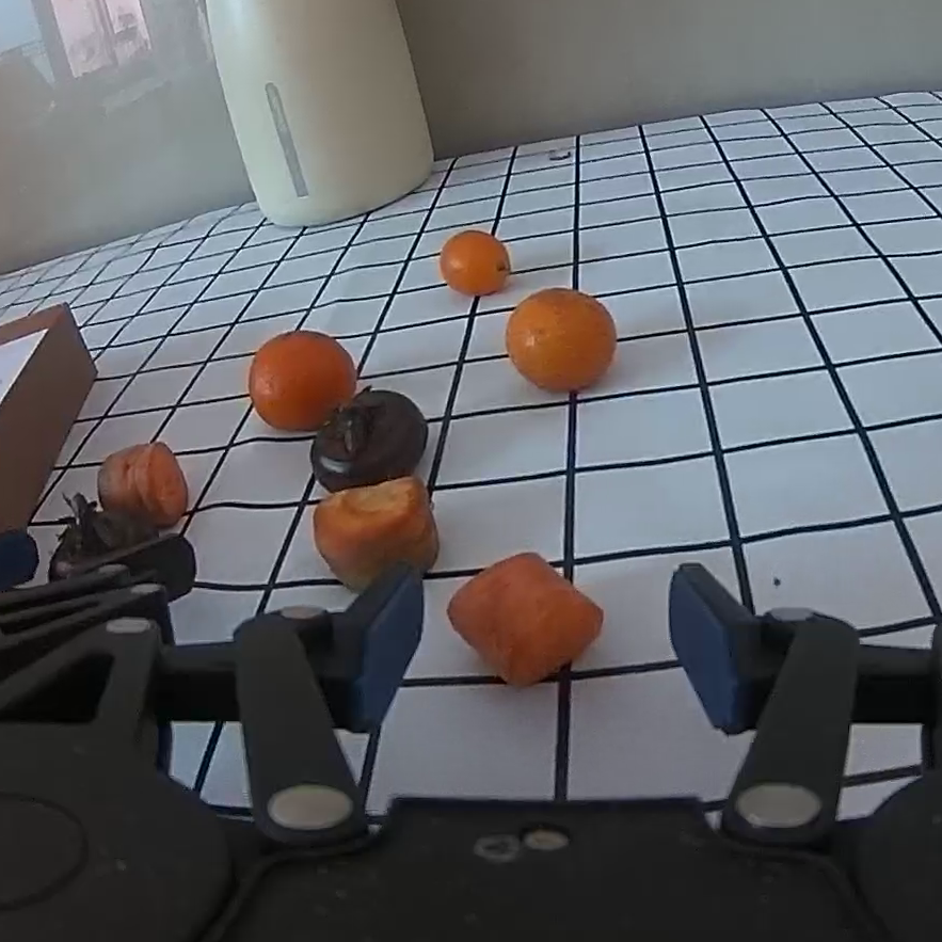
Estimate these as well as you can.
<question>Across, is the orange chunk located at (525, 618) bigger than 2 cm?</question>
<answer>Yes.</answer>
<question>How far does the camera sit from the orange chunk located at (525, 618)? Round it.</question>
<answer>It's roughly 17 cm from the lens.</answer>
